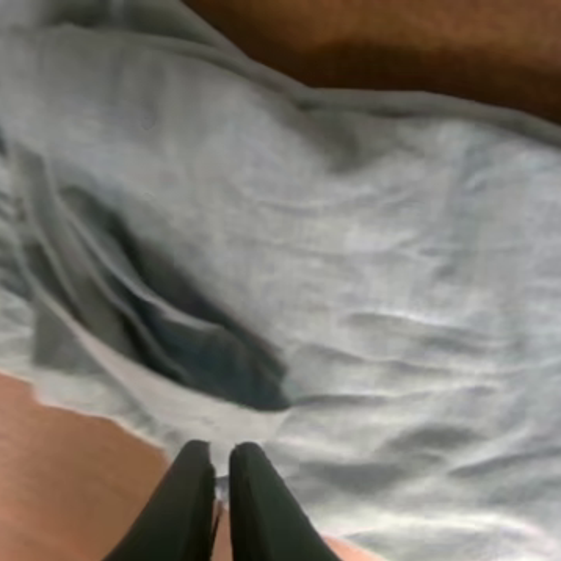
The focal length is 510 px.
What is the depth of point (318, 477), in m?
0.181
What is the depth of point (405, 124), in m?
0.134
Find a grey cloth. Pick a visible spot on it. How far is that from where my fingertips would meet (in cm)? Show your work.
Where the fingertips would meet: at (218, 467), depth ≈ 9.5 cm
Grey cloth: at (378, 281), depth ≈ 14.8 cm
Forward = object depth − fingertip depth = 14.8 − 9.5 = 5.3 cm
Right of the fingertips ≈ 4.6 cm
Down from the fingertips ≈ -3.5 cm
Straight-line distance = √(forward² + right² + down²) = √(5.3² + 4.6² + (-3.5)²) = 7.8 cm
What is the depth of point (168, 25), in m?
0.159
